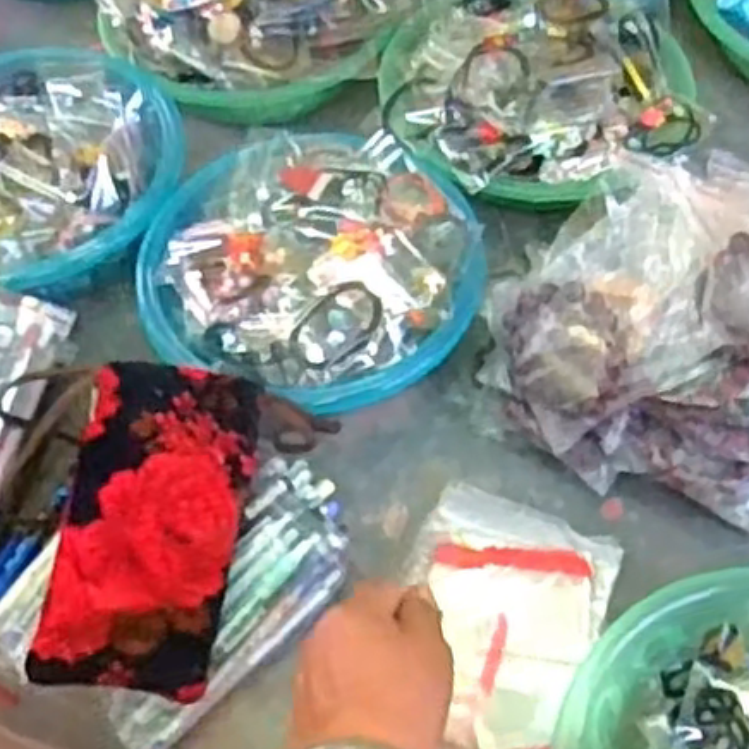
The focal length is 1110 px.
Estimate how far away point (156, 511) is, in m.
0.595
